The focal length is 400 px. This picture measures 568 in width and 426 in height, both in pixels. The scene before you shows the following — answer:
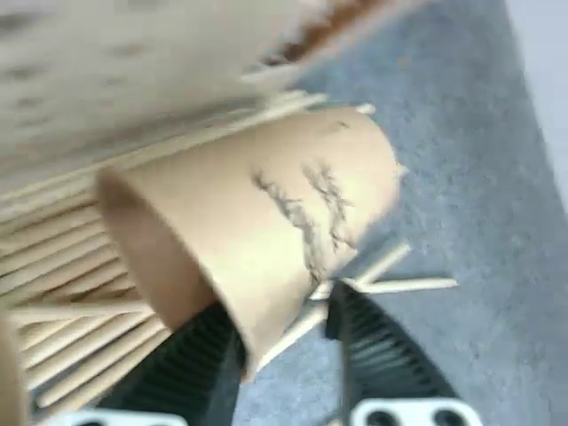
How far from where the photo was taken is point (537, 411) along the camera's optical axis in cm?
31.5

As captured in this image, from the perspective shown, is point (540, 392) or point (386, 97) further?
point (540, 392)

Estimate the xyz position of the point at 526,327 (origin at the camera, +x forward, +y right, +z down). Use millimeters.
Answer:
(303, 174, 86)

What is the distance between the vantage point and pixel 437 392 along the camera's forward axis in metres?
0.082

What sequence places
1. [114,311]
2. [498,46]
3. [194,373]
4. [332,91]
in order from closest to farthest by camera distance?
[194,373], [114,311], [332,91], [498,46]

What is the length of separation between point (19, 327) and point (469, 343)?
0.844 ft

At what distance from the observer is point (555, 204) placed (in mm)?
317

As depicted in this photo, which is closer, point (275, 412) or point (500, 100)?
point (275, 412)

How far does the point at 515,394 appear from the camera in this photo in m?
0.300

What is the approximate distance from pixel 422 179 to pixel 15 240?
20.7 centimetres

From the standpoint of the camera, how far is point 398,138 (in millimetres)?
233

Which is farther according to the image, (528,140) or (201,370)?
(528,140)

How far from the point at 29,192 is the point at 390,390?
13.9 centimetres

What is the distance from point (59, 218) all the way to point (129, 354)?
0.062 metres

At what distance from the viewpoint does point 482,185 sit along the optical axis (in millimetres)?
272

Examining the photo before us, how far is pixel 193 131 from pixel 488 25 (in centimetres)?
21.5

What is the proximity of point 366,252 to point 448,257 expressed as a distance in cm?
6.7

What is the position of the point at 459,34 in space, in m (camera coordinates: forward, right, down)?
(0.253, 0.103, -0.113)

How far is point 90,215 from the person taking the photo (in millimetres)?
157

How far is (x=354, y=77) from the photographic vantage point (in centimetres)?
21.5

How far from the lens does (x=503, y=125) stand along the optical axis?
0.919 ft

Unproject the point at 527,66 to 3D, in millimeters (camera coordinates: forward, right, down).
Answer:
(291, 168, -107)

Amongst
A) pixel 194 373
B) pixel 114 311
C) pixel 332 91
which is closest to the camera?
pixel 194 373
